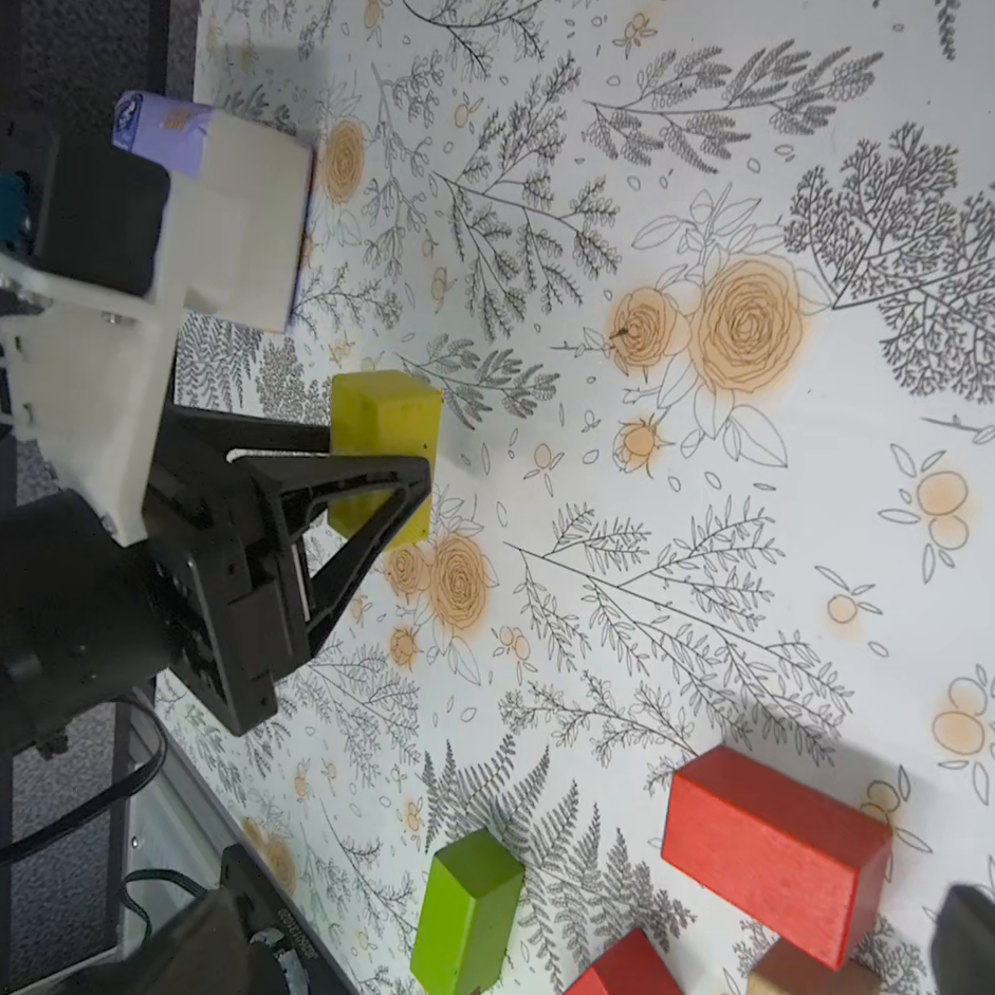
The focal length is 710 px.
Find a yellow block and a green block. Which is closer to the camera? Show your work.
Yellow block: pixel (381, 408), depth ≈ 25.3 cm
Green block: pixel (479, 876), depth ≈ 30.0 cm
Comparison: 25.3 < 30.0
Closer: yellow block
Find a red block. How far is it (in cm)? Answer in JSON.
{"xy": [782, 849], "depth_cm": 19.9}
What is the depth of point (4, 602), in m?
0.17
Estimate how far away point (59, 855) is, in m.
0.62
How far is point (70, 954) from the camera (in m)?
0.66
